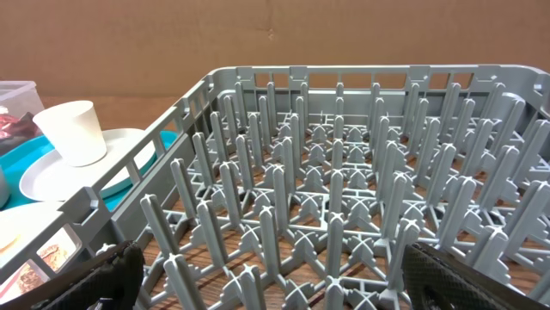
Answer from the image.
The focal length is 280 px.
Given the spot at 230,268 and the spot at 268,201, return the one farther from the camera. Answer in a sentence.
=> In this photo, of the spot at 230,268 and the spot at 268,201, the more distant one is the spot at 268,201.
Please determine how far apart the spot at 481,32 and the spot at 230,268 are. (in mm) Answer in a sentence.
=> The distance of the spot at 481,32 from the spot at 230,268 is about 558 millimetres.
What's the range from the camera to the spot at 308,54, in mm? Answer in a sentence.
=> The estimated depth of the spot at 308,54 from the camera is 565 millimetres.
